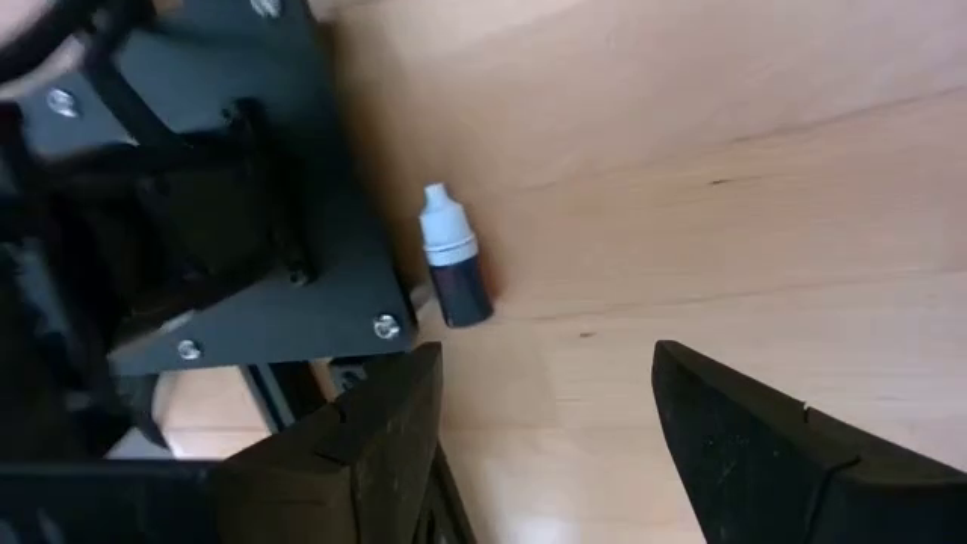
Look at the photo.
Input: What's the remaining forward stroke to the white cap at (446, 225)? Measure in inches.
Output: 2.4 inches along the approach axis.
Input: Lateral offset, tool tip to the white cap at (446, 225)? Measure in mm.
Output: Around 24 millimetres left.
